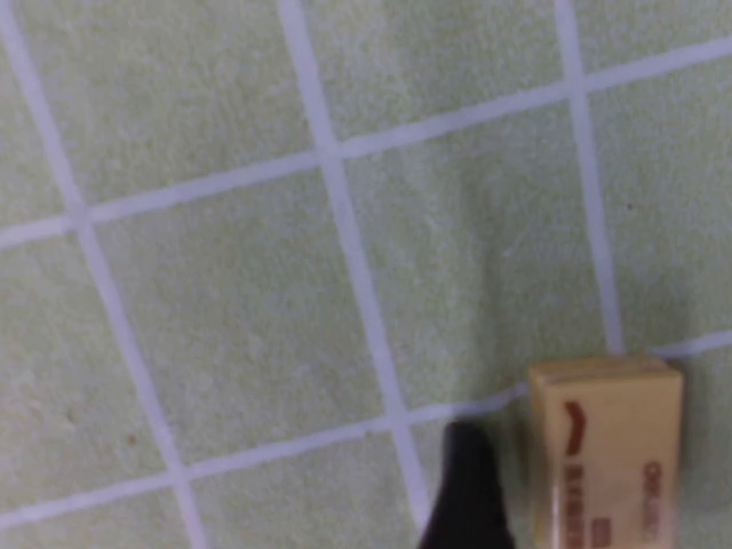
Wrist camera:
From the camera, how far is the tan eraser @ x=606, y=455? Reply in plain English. Along the camera's viewing axis, the tan eraser @ x=606, y=455 is 4.5 inches out.
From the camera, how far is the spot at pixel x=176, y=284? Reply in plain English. Along the camera's viewing axis, the spot at pixel x=176, y=284 is 4.9 inches out.
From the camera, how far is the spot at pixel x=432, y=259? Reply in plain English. Along the camera's viewing axis, the spot at pixel x=432, y=259 is 4.9 inches out.
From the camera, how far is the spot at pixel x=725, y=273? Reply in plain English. Along the camera's viewing axis, the spot at pixel x=725, y=273 is 4.9 inches out.
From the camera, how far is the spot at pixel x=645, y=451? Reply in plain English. Along the camera's viewing axis, the spot at pixel x=645, y=451 is 4.5 inches out.
